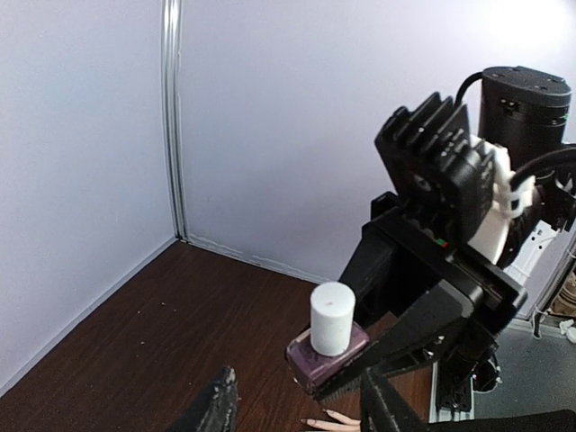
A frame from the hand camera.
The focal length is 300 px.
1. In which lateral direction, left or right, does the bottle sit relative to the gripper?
right
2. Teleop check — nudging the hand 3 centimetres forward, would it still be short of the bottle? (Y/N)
N.
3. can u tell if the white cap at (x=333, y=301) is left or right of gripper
right
